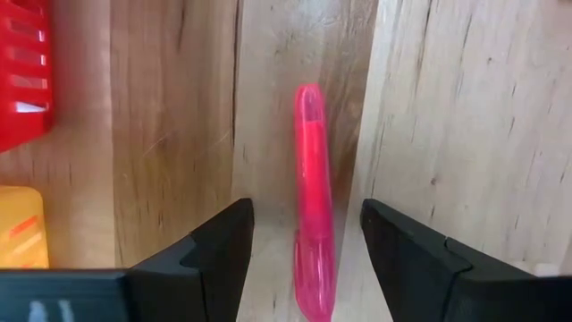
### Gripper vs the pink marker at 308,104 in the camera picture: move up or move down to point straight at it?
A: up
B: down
A: up

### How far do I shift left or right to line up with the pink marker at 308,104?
Left: 4 mm.

